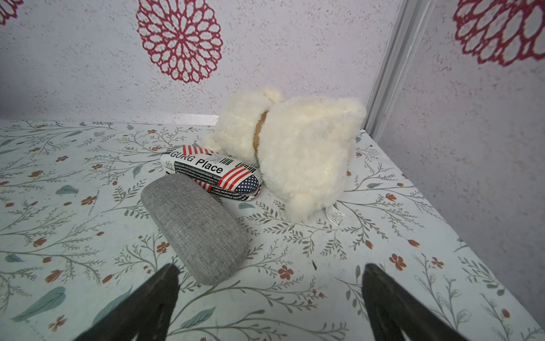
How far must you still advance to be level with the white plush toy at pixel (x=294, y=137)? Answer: 158 millimeters
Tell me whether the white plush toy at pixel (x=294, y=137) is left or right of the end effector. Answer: Right
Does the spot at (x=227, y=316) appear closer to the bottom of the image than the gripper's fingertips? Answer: Yes
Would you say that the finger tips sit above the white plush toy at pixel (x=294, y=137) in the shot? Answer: No
